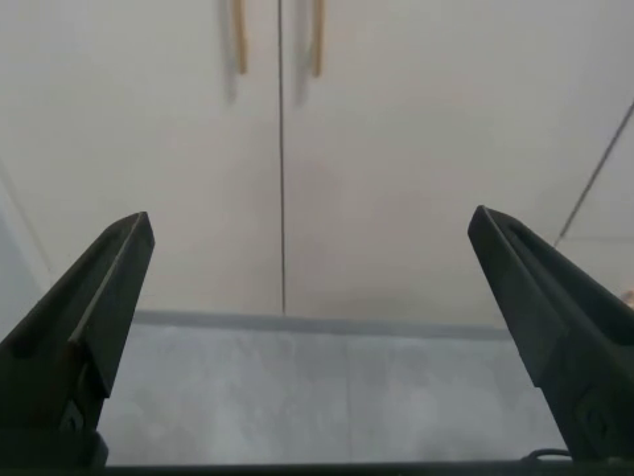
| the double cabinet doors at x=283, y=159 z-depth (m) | 0.532 |
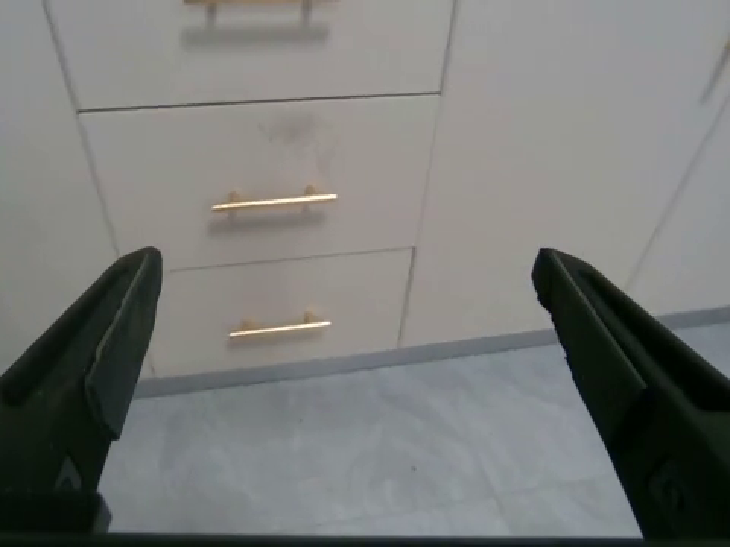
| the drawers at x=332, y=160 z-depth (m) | 0.584 |
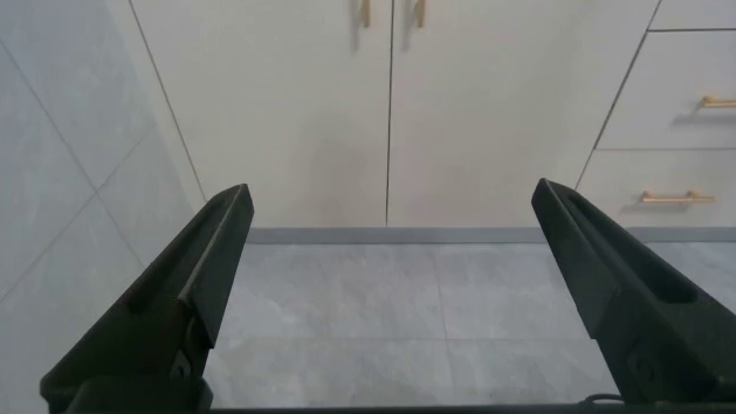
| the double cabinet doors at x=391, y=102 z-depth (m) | 0.650 |
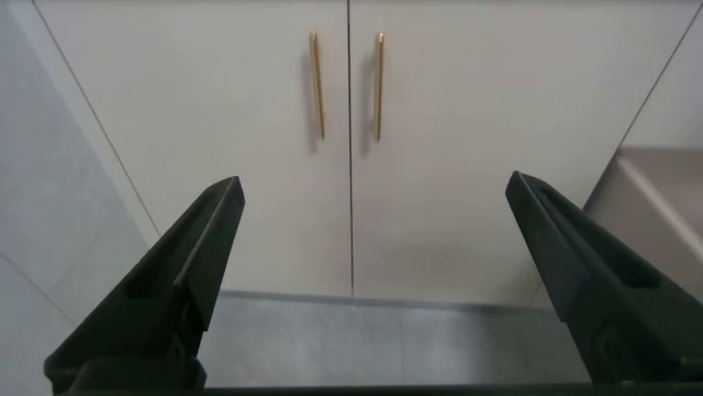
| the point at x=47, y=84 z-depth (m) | 0.489 |
